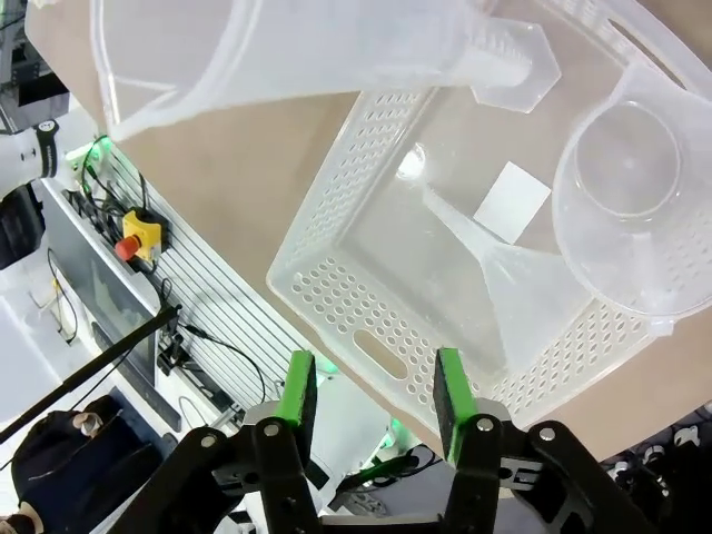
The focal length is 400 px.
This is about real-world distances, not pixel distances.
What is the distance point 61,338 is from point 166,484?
1.32m

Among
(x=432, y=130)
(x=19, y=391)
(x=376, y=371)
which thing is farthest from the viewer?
(x=19, y=391)

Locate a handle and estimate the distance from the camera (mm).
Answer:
[645,267], 221 mm

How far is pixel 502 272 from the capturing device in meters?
0.29

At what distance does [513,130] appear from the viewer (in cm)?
24.6

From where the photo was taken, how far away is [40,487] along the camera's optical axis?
89.2 centimetres

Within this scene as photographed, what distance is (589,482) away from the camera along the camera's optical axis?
0.08 meters

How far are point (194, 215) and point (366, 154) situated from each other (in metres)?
0.27

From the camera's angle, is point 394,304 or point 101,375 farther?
point 101,375

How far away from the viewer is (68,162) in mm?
667

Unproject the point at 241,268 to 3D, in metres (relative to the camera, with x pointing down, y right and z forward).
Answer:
(-0.005, -0.131, 0.439)

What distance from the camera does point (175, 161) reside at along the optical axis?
0.42 m

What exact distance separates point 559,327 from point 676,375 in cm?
11.7

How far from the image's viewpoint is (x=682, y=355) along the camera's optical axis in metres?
0.24

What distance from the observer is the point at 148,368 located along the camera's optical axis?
0.94m

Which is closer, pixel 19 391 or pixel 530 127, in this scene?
pixel 530 127

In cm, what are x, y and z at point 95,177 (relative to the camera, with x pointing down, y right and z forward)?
(-20.3, -56.3, 71.7)

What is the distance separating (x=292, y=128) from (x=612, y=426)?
0.39m

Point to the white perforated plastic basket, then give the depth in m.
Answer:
(334, 296), 0.329 m
